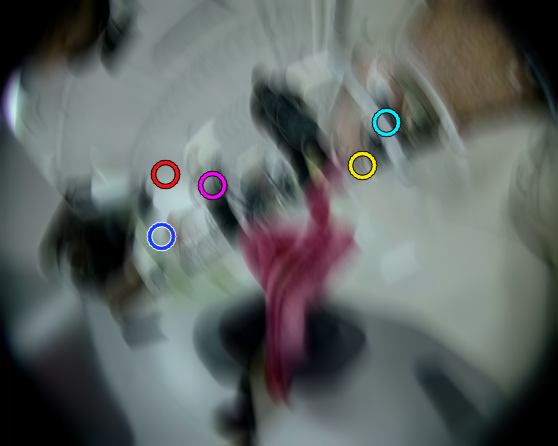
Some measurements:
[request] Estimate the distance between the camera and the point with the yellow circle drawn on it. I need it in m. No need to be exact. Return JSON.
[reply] {"result_m": 3.0}
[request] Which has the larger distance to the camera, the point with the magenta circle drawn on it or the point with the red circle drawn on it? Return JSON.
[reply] {"result": "point with the red circle drawn on it"}
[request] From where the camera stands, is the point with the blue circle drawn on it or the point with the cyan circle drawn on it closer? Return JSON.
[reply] {"result": "point with the cyan circle drawn on it"}
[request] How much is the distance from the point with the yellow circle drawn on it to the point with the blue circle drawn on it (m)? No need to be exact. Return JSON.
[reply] {"result_m": 5.2}
